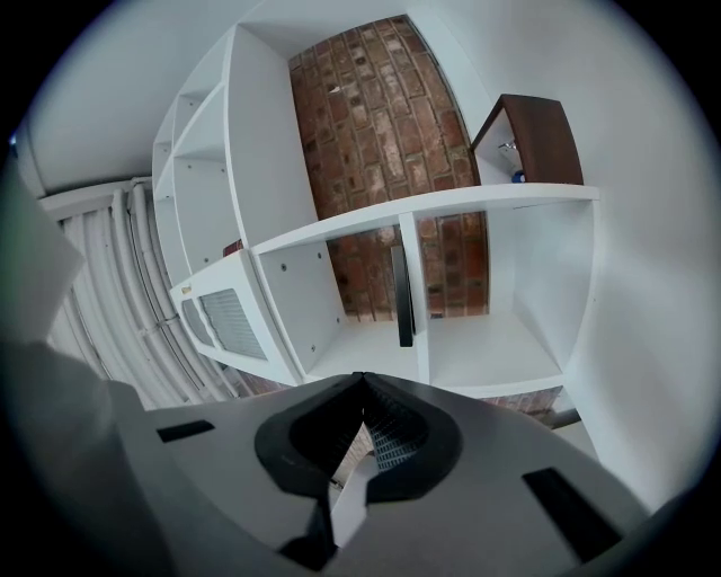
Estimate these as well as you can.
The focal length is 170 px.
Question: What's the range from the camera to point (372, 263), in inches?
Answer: 20.5

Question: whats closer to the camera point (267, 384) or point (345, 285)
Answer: point (345, 285)

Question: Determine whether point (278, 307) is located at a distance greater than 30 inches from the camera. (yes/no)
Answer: no

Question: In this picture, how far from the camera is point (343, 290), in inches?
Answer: 23.0

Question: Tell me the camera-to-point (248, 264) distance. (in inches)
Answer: 10.0

